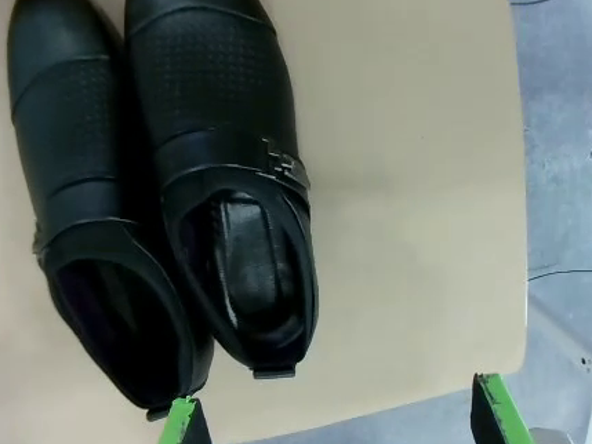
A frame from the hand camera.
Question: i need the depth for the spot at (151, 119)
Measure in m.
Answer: 0.246

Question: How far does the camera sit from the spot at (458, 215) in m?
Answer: 0.350

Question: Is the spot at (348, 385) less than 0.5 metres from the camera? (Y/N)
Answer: Y

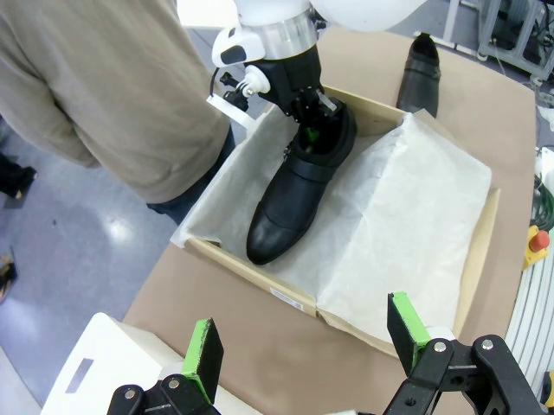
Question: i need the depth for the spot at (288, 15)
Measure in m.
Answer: 0.295

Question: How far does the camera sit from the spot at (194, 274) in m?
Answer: 0.524

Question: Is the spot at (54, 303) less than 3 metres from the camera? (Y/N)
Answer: Y

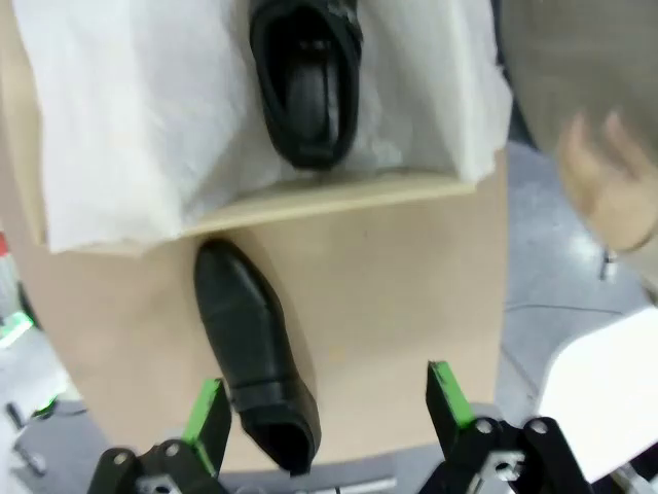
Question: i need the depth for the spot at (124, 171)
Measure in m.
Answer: 0.229

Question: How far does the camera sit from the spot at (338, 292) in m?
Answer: 0.395

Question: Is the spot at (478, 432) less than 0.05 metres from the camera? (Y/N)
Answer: N

